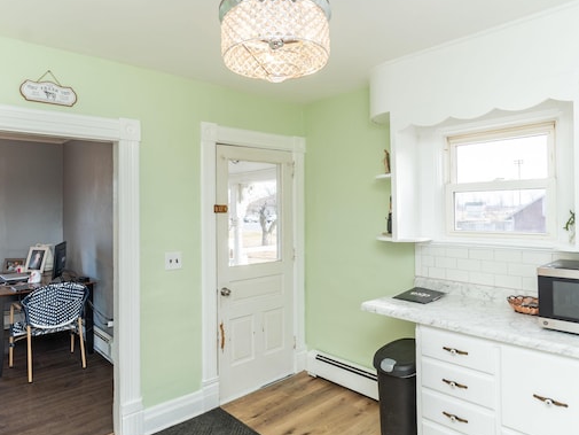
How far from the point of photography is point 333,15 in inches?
75.4

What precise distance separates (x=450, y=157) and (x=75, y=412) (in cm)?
329

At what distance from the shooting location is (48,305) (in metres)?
3.62

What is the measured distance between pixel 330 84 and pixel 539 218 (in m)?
1.66

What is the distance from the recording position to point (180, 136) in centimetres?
282

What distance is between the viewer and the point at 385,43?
2.27 metres

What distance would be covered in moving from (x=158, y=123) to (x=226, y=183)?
2.20ft

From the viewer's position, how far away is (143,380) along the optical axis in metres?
2.66

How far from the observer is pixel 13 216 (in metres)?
5.03

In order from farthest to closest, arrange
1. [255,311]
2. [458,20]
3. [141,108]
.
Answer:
1. [255,311]
2. [141,108]
3. [458,20]

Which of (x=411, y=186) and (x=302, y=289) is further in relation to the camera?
(x=302, y=289)

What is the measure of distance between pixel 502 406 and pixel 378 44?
78.8 inches

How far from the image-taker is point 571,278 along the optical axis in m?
1.82

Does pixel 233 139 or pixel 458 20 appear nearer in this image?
pixel 458 20

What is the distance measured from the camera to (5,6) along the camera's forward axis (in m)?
1.80

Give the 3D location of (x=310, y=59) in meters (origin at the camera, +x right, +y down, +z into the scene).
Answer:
(0.07, -0.55, 1.36)

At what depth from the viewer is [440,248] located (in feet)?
8.81

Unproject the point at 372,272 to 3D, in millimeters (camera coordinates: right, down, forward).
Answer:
(639, 424, 3094)

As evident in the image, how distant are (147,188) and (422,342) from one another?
1.95 m

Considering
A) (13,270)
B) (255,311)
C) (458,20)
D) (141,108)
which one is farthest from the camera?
(13,270)

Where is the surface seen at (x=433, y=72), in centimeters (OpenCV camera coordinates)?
(87, -87, 238)

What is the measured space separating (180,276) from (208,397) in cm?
94

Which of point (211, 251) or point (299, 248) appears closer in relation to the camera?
point (211, 251)
